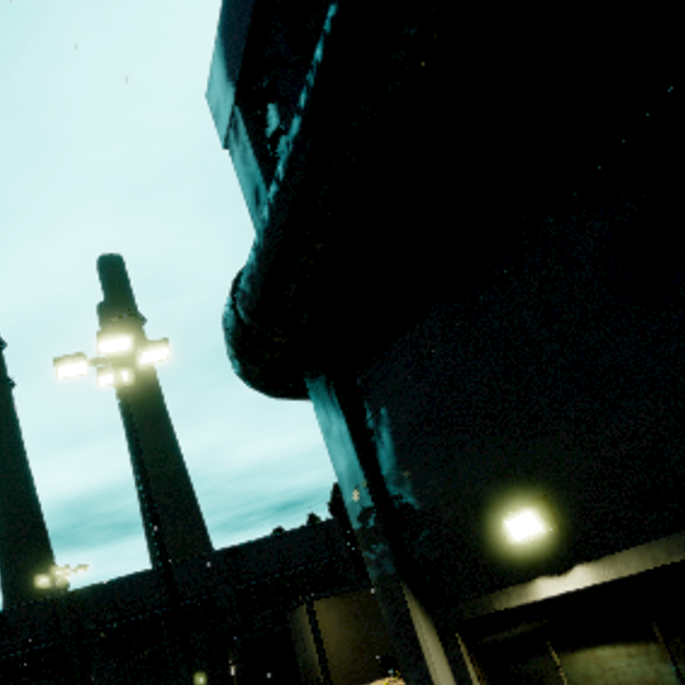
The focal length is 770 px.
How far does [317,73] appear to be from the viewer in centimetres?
584

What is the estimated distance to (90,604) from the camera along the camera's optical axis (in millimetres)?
43938

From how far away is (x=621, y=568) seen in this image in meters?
5.52

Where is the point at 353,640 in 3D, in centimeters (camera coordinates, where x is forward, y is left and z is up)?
(2046, -32, -821)

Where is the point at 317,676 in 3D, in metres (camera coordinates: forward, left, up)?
(20.46, 0.67, -9.22)

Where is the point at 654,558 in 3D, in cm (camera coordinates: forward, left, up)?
(519, -214, -150)

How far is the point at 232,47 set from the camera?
1069 centimetres

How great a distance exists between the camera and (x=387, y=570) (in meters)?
8.97

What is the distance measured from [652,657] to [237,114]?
8.70 m

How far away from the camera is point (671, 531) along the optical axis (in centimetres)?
501

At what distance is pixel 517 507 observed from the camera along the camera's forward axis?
254 inches

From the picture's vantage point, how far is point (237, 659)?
31.1 m

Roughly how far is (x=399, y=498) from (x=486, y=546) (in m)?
1.77

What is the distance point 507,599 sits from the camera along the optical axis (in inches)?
276
